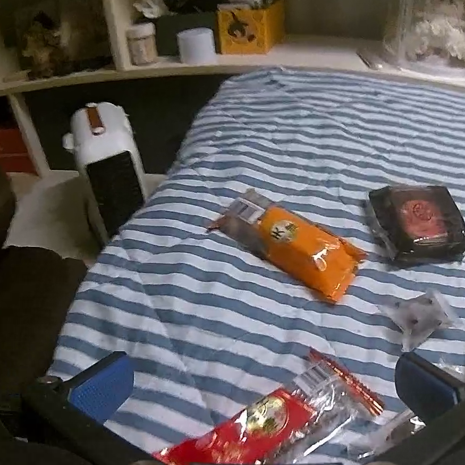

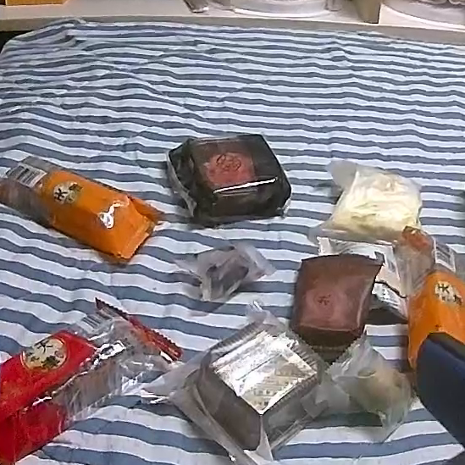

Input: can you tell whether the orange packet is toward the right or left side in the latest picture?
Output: Left
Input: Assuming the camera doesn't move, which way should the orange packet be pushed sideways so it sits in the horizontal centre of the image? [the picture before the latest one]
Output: Left
